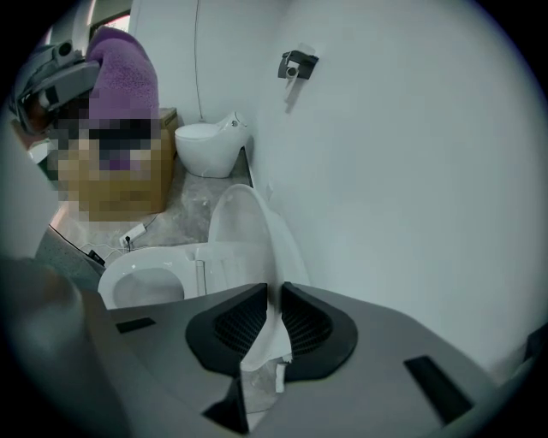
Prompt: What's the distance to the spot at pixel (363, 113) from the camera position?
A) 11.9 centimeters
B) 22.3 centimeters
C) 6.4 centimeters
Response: B

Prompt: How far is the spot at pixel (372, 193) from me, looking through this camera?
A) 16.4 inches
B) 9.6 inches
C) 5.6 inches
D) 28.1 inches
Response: B

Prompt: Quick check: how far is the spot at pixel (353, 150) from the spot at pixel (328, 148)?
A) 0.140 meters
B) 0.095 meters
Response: B

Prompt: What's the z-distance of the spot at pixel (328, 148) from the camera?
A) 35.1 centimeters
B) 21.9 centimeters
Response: A

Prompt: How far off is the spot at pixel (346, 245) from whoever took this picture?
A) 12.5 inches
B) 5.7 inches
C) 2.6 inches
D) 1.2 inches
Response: A

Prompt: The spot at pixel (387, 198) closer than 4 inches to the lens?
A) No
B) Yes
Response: A

